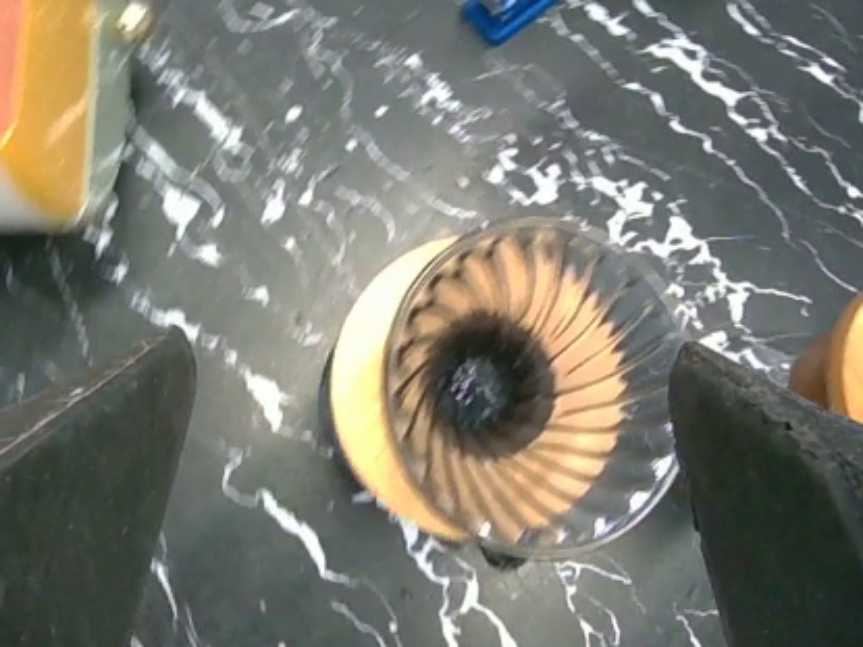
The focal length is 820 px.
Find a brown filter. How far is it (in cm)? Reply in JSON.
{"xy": [531, 338], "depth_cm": 32.8}
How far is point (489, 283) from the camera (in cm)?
30.1
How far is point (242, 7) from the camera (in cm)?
46.1
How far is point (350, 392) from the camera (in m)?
0.315
